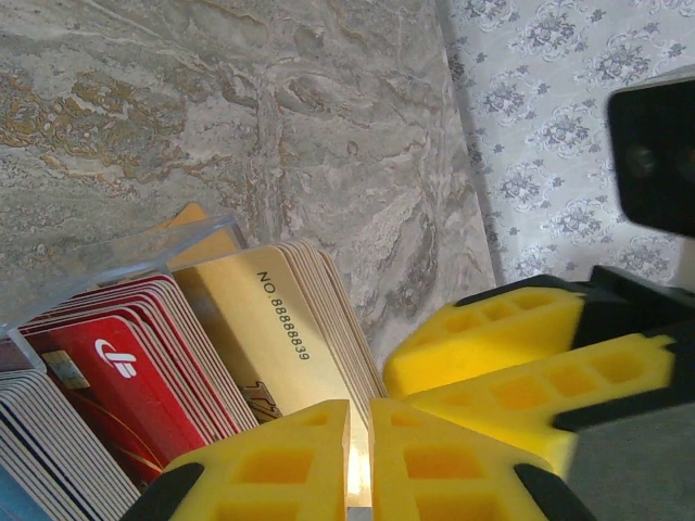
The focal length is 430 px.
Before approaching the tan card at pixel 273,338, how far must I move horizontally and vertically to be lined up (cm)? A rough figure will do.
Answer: left: 2, then up: 1
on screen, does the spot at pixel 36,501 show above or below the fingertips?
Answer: Below
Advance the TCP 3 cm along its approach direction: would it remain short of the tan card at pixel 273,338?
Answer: No
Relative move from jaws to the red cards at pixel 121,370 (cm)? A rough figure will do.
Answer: left: 5, then up: 1, then forward: 0
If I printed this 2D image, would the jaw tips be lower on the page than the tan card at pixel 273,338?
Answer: Yes
